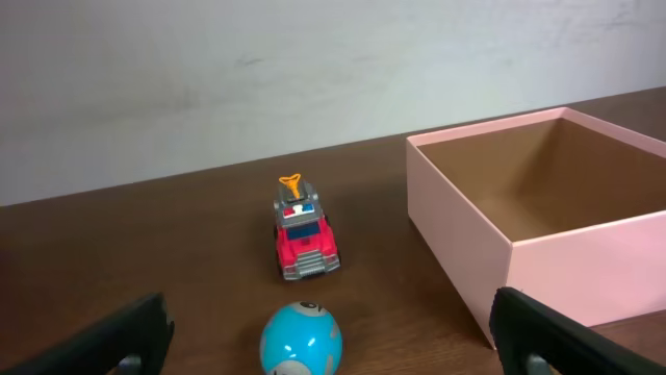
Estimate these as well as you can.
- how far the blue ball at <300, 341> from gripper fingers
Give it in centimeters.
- Distance is 14.9 centimeters.
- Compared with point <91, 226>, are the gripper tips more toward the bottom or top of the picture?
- The gripper tips are nearer the bottom of the picture than point <91, 226>.
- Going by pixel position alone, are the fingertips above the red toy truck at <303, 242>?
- No.
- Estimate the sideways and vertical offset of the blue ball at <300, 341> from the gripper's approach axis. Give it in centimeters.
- Go 2.2 centimeters left and 11.9 centimeters down.
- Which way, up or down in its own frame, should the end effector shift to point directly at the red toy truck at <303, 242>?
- Move down.
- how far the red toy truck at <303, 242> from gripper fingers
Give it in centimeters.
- Distance is 24.0 centimeters.
